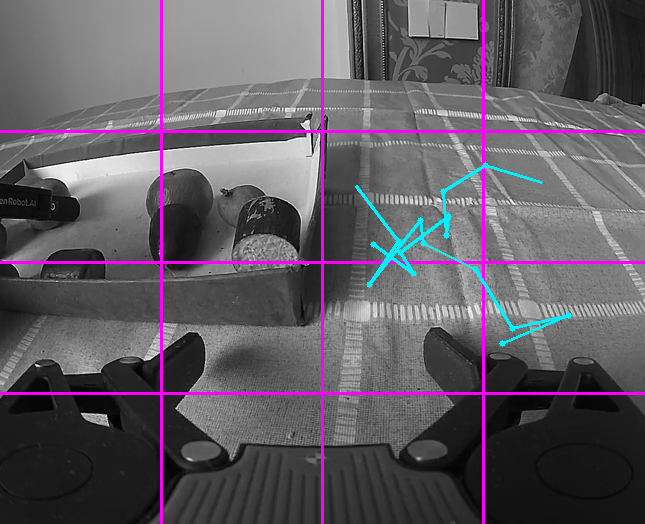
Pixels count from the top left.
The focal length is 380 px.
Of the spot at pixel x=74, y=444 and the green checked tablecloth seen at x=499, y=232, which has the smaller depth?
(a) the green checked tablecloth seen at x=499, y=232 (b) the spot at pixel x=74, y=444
(b)
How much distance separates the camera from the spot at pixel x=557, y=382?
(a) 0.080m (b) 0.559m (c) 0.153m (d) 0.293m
(a)
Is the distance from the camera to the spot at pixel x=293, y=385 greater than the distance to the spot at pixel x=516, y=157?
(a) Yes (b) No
(b)
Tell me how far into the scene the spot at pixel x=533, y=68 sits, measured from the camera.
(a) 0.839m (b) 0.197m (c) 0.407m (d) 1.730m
(a)
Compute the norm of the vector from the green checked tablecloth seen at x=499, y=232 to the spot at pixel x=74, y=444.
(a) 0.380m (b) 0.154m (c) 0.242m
(c)
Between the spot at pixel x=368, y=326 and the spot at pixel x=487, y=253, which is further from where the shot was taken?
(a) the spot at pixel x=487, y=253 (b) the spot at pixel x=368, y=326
(a)
